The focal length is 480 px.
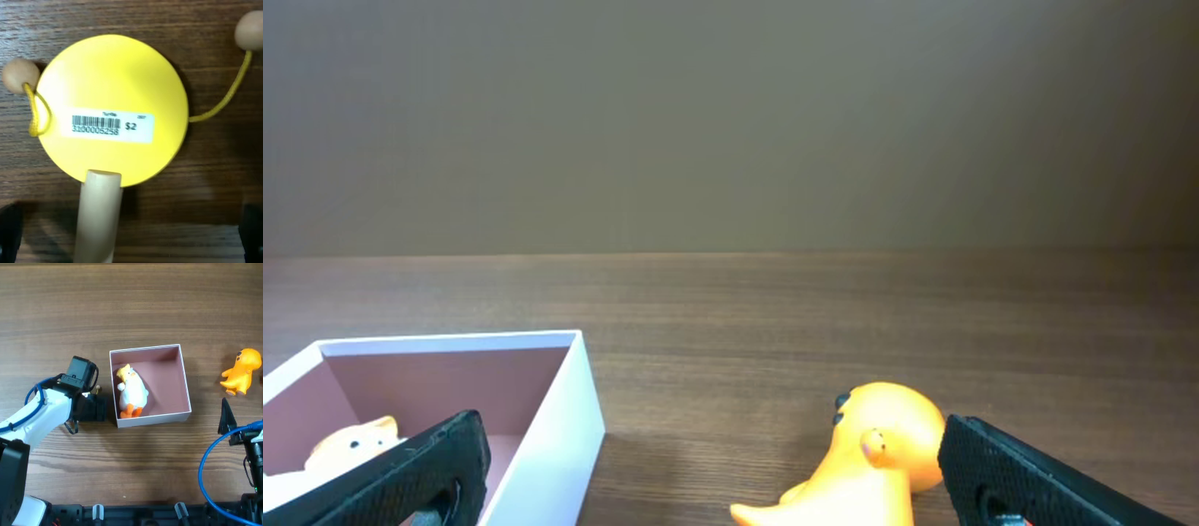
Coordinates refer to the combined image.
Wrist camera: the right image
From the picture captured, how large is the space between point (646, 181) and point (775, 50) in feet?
0.740

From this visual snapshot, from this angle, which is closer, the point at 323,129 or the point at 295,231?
the point at 323,129

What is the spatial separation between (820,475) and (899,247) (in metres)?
0.439

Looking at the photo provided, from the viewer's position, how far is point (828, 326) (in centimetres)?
46.7

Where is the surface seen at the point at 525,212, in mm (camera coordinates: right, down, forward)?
(-280, -68, 660)

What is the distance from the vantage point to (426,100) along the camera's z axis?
602mm

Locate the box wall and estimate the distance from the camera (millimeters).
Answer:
(563, 417), 272 millimeters

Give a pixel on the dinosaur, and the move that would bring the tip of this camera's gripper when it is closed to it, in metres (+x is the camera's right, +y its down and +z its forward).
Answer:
(877, 453), offset (0.076, 0.061, 0.141)

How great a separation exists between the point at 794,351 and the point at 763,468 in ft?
0.440

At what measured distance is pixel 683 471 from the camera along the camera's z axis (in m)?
0.319

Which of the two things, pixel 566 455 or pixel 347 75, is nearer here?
pixel 566 455

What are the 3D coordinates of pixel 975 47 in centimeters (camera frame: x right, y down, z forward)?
(26.9, -23.1, 50.8)

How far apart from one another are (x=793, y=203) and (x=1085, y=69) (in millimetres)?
346

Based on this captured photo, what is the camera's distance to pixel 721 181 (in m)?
0.609

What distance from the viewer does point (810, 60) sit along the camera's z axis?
532mm

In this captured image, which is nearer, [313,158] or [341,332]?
[341,332]

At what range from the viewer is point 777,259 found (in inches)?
24.32

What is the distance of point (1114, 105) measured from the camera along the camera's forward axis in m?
0.520

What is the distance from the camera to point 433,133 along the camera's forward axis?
0.622 metres
